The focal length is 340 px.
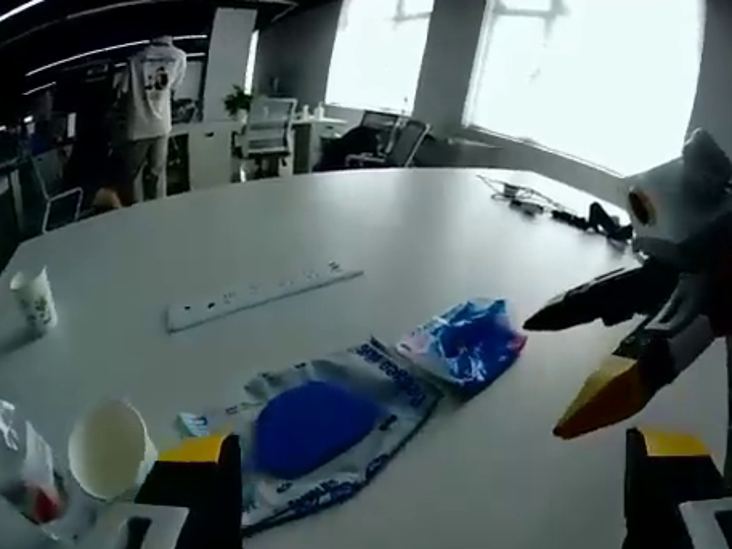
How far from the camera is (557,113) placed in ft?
6.372

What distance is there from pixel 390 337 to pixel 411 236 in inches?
12.38

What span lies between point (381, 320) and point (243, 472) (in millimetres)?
247

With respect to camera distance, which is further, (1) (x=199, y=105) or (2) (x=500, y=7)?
(1) (x=199, y=105)

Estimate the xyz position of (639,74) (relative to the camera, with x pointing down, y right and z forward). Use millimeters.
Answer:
(-1360, 1676, 1365)

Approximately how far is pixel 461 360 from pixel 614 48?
249.3 cm

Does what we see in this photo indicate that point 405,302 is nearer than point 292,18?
Yes

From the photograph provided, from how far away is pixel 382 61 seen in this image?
323.2 cm

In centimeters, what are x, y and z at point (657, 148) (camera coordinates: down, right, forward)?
(-83.9, 175.6, 142.0)

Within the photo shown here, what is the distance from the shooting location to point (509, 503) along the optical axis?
20.4 cm

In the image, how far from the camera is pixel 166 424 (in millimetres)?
248

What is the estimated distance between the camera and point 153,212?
2.262 feet

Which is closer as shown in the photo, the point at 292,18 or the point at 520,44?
the point at 520,44

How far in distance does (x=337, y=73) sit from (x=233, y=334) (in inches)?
174.03

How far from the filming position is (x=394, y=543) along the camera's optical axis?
0.181 metres

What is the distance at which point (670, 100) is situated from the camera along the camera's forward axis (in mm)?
1247

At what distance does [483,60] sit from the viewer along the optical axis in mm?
2305

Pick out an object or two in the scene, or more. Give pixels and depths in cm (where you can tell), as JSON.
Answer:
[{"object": "crumpled plastic bottle", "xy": [4, 450]}, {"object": "upright paper cup", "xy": [36, 300]}, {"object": "white power strip", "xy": [264, 294], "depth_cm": 44.0}, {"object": "blue disc", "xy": [317, 427], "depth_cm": 25.6}, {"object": "blue packet", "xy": [466, 344], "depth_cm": 35.1}]
